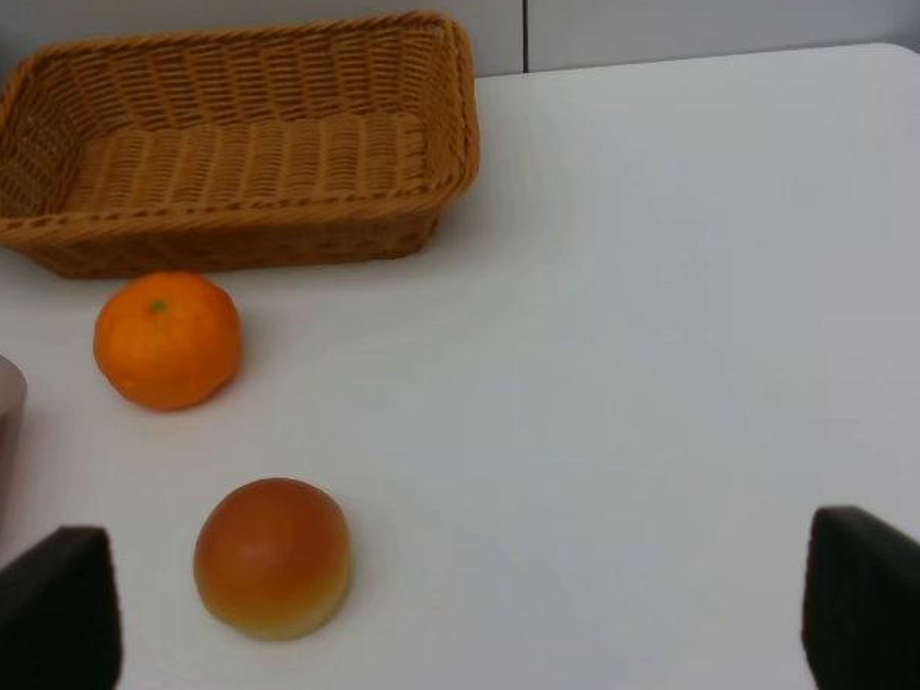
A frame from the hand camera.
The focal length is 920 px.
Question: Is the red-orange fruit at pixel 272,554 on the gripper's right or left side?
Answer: Left

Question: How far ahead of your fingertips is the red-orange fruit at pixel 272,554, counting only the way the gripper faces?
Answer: 7.8 in

